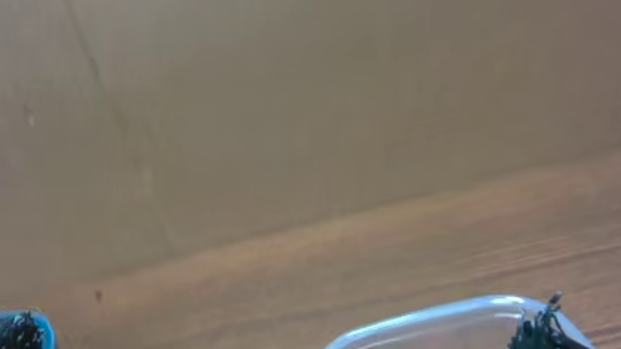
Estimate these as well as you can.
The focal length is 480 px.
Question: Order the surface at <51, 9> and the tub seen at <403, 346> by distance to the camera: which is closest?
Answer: That's the tub seen at <403, 346>.

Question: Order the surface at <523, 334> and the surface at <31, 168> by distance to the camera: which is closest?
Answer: That's the surface at <523, 334>.

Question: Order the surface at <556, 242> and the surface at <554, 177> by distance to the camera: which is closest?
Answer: That's the surface at <556, 242>.

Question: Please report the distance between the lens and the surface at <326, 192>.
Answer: I'd say 596 mm.

